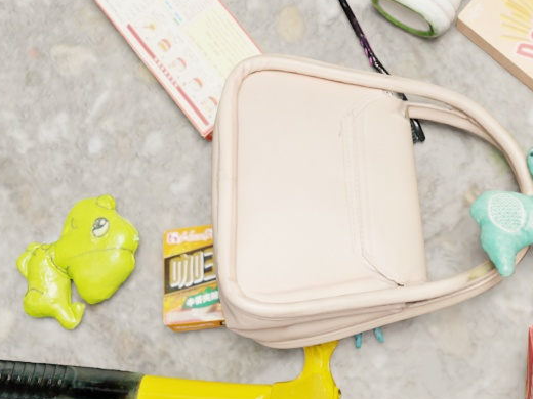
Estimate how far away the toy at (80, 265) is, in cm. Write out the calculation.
Edge pixels: (24, 311), (127, 220)
Actual size ≈ 10.4 cm
Size in the image = √((127 − 24)² + (311 − 220)²) = 137 px
Focal length ≈ 940 px
Depth = focal length × actual size ÷ size in the image = 940 × 10.4 ÷ 137 = 71.4 cm
